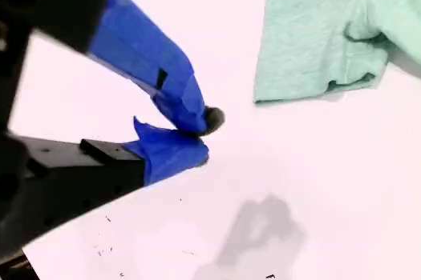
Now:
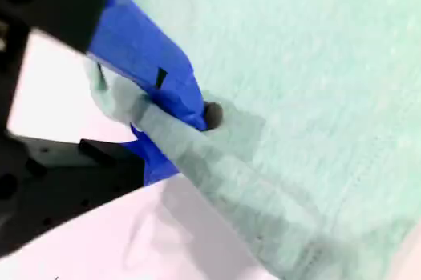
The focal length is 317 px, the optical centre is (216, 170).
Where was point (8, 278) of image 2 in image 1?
[181, 255]
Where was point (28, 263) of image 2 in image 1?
[221, 249]
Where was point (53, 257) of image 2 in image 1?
[272, 255]
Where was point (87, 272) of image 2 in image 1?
out of view
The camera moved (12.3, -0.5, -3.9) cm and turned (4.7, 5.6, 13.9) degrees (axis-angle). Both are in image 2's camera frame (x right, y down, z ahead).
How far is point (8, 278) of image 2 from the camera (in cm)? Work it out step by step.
In image 1: (181, 255)
Lens distortion: small
Corrected for the turn = (181, 255) rotated by (-4.7, -5.6, -13.9) degrees = (174, 295)
Disparity in x = 174 - 8 = 166 px
Pixels from centre = 174 - 216 = -42 px
Depth = (focal length * move right - pixels from centre * move ahead) / disparity = (317 * 12.3 - (-42) * (-3.9)) / 166 = (3899.1 - 163.8) / 166 = 3735.3 / 166 = 22.5 cm
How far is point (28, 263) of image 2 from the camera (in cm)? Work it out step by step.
In image 1: (221, 249)
Lens distortion: small
Corrected for the turn = (221, 249) rotated by (-4.7, -5.6, -13.9) degrees = (213, 277)
Disparity in x = 213 - 28 = 185 px
Pixels from centre = 213 - 216 = -3 px
Depth = (focal length * move right - pixels from centre * move ahead) / disparity = (317 * 12.3 - (-3) * (-3.9)) / 185 = (3899.1 - 11.7) / 185 = 3887.4 / 185 = 21.0 cm
